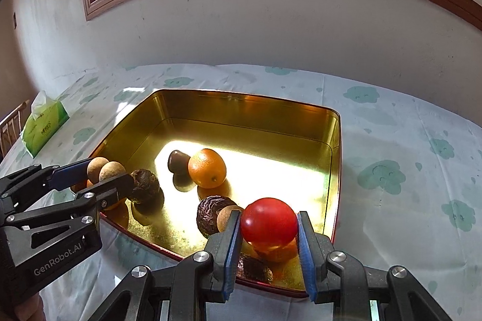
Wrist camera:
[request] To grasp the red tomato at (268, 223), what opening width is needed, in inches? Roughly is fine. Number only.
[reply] 1
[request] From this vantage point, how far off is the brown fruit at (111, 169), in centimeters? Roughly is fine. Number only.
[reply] 13
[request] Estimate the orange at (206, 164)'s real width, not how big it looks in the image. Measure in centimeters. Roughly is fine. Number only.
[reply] 3
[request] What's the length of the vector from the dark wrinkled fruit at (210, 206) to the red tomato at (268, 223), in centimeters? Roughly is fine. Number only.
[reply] 7
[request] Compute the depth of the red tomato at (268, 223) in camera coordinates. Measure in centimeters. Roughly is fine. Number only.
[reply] 10
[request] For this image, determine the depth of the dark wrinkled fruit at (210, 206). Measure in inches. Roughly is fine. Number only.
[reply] 6
